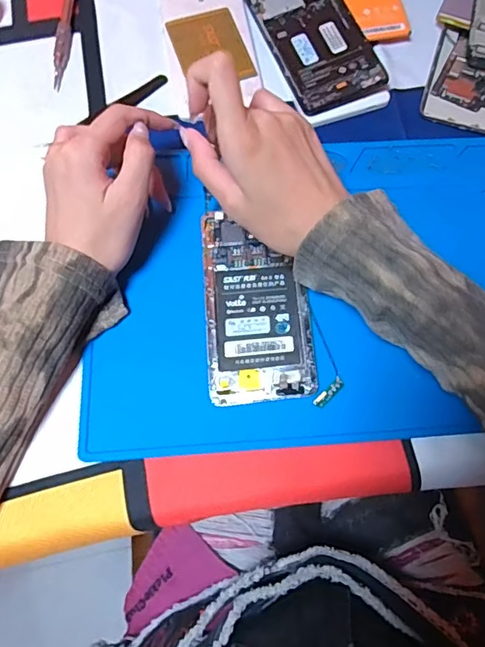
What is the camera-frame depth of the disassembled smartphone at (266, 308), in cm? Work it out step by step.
Edges: (220, 210), (233, 405)
Real size across the view ≈ 13.6 cm
Apparent size = √((233 − 220)² + (405 − 210)²) = 195 px
Focal length ≈ 500 px
Depth = focal length × real size ÷ apparent size = 500 × 13.6 ÷ 195 = 34.9 cm
